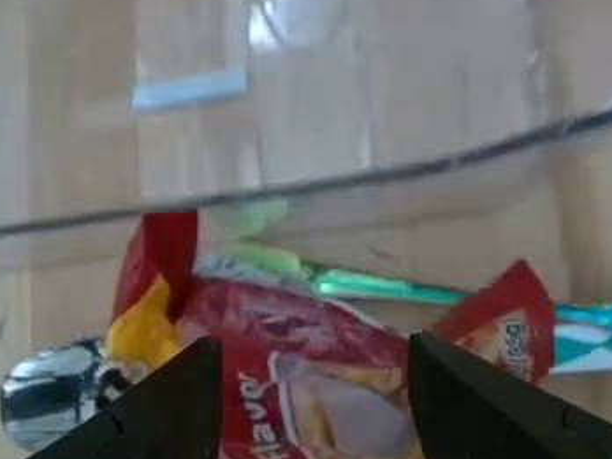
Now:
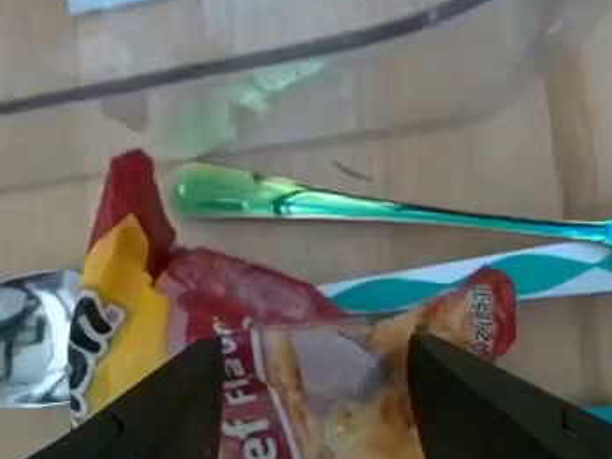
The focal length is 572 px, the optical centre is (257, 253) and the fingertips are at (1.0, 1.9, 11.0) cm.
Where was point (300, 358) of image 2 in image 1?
[331, 421]
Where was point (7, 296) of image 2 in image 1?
[77, 354]
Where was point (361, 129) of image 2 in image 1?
[389, 218]
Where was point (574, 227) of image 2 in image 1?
[581, 310]
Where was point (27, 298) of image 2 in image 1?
[93, 355]
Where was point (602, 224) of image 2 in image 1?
[606, 308]
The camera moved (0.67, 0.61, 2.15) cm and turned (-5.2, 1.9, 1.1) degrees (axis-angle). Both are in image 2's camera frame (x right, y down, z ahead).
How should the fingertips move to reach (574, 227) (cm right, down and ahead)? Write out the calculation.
Same point in image 1: (581, 310)
Lens distortion: small
Corrected for the turn = (581, 310) rotated by (5.2, -1.9, -1.1) degrees = (556, 251)
Shift in y = 251 - 227 = 24 px
Pixels from centre = 251 - 253 = -2 px
Depth = (focal length * move down - pixels from centre * move ahead) / shift = (572 * 0.61 - (-2) * 2.15) / 24 = (348.92 - (-4.3)) / 24 = 353.22 / 24 = 14.7 cm
Right of the camera = (x - centre x) * depth / focal length = (574 - 257) * 14.7 / 572 = 8.1 cm
Down from the camera = (y - centre y) * depth / focal length = (227 - 253) * 14.7 / 572 = -0.7 cm
Offset = (right, down, depth) - fingertips = (8.1, -0.7, 14.7) - (1.0, 1.9, 11.0) = (7.1, -2.6, 3.7) cm
Between the fingers? no
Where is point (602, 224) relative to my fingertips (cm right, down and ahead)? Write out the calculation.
Same point in image 1: (606, 308)
Lens distortion: small
Corrected for the turn = (606, 308) rotated by (5.2, -1.9, -1.1) degrees = (580, 249)
Shift in y = 249 - 224 = 25 px
Pixels from centre = 249 - 253 = -4 px
Depth = (focal length * move down - pixels from centre * move ahead) / shift = (572 * 0.61 - (-4) * 2.15) / 25 = (348.92 - (-8.6)) / 25 = 357.52 / 25 = 14.3 cm
Right of the camera = (x - centre x) * depth / focal length = (602 - 257) * 14.3 / 572 = 8.6 cm
Down from the camera = (y - centre y) * depth / focal length = (224 - 253) * 14.3 / 572 = -0.7 cm
Offset = (right, down, depth) - fingertips = (8.6, -0.7, 14.3) - (1.0, 1.9, 11.0) = (7.6, -2.6, 3.3) cm
Between the fingers? no
